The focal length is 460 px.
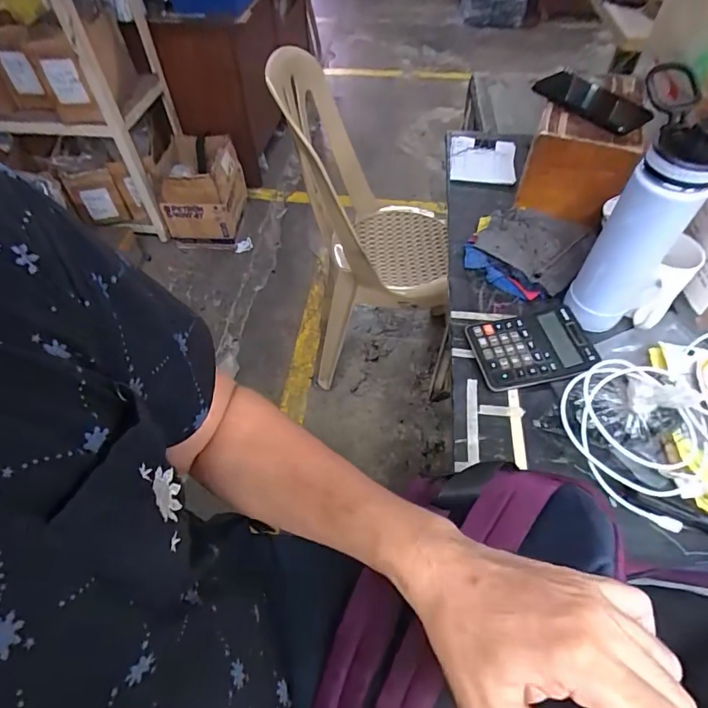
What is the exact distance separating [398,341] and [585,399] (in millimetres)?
1127

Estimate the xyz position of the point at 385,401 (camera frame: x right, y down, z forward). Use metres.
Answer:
(0.097, 0.148, 1.422)

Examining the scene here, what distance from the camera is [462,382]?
0.57 meters

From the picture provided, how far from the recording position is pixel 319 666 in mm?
438

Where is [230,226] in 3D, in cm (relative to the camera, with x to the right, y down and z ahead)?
(-50.4, -51.9, 185.1)

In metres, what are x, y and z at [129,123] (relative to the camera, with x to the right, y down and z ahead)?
(-0.937, -0.963, 1.902)

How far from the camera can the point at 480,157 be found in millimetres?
850

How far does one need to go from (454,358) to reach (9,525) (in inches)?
19.51

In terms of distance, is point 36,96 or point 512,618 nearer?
point 512,618

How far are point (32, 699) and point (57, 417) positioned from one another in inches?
4.39

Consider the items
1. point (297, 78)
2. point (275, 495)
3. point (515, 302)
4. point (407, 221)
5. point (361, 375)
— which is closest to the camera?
point (275, 495)

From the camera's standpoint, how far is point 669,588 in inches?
14.15

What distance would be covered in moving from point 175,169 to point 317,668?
1.95 meters

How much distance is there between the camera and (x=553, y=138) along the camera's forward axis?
0.63 meters

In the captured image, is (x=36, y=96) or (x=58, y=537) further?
(x=36, y=96)

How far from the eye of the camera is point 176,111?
2.19 meters

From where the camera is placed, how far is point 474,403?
54.9 cm

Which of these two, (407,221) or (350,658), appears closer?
(350,658)

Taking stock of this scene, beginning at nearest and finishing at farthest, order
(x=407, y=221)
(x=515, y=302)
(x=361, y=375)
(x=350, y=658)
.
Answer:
(x=350, y=658) < (x=515, y=302) < (x=407, y=221) < (x=361, y=375)

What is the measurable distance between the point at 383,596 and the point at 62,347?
0.34 meters

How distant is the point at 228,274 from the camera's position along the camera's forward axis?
1.91 metres

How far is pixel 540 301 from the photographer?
639 millimetres

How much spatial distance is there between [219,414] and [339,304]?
905 mm
